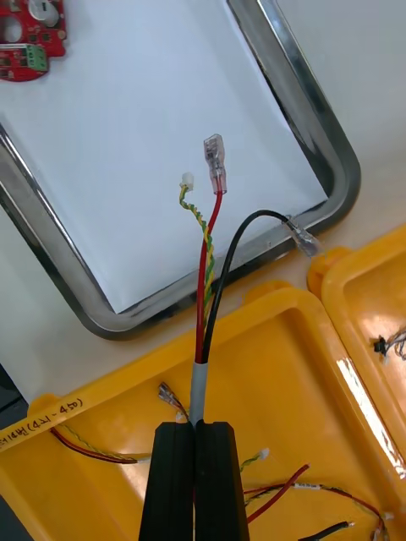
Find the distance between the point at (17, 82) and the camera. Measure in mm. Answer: 279 millimeters
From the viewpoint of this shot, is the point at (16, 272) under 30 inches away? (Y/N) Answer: Y
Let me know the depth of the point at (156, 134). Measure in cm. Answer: 27.9 centimeters
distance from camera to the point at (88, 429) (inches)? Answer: 13.2 inches
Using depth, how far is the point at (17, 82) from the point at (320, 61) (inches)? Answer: 9.9 inches
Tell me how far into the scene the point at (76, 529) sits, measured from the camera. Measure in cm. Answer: 31.3 centimeters
